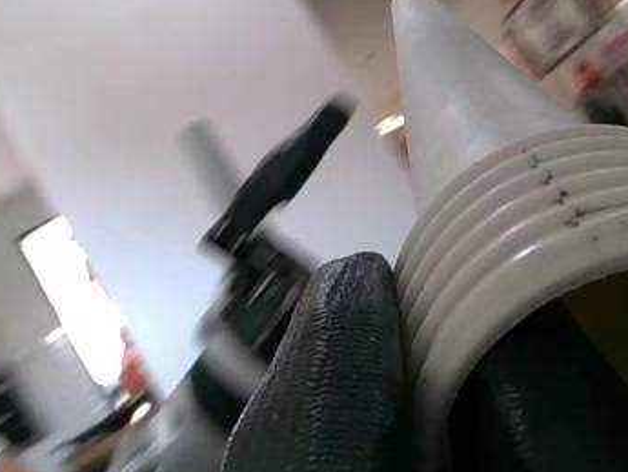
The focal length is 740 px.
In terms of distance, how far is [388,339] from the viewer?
0.223ft

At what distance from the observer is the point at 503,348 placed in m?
0.06

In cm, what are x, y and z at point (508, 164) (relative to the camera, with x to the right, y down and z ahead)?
(2.2, -0.8, 8.0)

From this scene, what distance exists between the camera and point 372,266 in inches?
3.13

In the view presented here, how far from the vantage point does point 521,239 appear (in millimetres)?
69

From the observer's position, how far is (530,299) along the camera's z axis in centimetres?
6.3

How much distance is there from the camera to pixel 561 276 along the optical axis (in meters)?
0.06

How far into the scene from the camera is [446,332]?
6.7 centimetres

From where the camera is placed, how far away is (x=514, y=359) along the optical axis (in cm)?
6.3

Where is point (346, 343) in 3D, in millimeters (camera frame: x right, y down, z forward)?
(3, 10, 67)

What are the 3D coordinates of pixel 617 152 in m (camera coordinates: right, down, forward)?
(0.032, -0.009, 0.076)

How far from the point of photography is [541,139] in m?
0.08
